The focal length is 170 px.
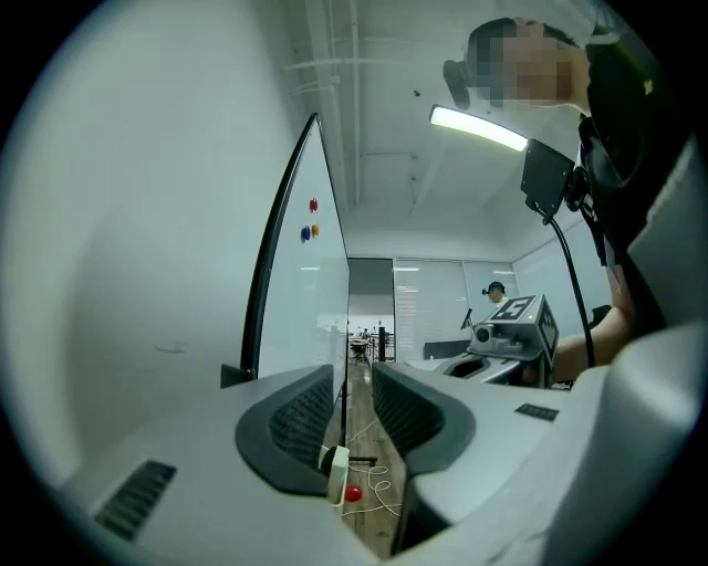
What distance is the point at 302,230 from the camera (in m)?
0.315

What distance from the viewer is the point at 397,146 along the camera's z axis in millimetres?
1877

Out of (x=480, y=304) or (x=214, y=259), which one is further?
(x=480, y=304)

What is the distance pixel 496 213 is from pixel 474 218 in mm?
611

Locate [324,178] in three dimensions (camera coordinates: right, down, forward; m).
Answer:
(-0.088, -0.314, 0.460)

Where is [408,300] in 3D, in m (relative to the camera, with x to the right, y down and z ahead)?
(0.852, 0.297, 2.500)

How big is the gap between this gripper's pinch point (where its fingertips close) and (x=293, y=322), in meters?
0.212

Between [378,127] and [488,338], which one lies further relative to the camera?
[378,127]

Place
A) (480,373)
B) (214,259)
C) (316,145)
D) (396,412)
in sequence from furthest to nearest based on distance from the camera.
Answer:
(214,259) > (316,145) > (480,373) > (396,412)

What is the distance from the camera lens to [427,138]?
1.704 metres

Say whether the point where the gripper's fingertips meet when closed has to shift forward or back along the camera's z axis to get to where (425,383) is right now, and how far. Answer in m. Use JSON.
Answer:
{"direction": "back", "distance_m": 0.042}

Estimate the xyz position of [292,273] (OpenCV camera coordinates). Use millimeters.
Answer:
(-106, -13, 280)

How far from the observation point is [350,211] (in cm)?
289.8

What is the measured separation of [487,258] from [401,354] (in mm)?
2360

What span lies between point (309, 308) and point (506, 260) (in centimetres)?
382.3

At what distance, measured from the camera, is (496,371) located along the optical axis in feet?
0.394

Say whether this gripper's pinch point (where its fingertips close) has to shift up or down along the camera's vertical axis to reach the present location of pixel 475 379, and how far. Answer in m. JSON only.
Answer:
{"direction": "down", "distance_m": 0.040}

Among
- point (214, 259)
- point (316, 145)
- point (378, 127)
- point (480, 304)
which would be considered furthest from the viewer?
point (480, 304)

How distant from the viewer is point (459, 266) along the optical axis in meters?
2.612

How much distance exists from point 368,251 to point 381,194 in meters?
1.109

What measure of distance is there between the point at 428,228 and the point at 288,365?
311.5cm

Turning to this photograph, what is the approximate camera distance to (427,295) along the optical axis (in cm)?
250.9

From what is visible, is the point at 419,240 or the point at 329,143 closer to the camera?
the point at 329,143

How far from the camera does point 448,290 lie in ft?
8.252

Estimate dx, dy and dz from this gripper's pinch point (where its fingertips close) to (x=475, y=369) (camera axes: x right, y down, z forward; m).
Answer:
(0.138, 0.054, 0.052)

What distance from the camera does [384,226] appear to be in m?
2.801

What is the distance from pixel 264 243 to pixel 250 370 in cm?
15.2
